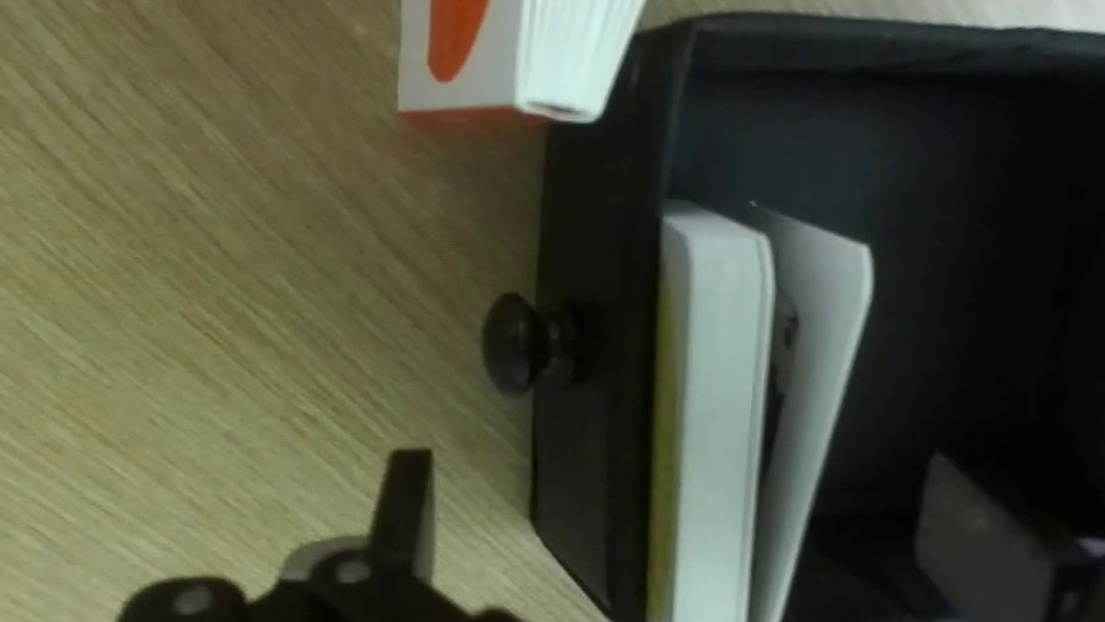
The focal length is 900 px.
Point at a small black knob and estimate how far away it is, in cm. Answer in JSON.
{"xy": [530, 334], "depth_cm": 20.0}
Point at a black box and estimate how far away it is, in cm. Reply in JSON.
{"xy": [1049, 165], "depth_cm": 27.2}
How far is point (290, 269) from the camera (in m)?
0.220
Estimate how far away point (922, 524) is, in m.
0.162
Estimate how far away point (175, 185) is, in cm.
20.7
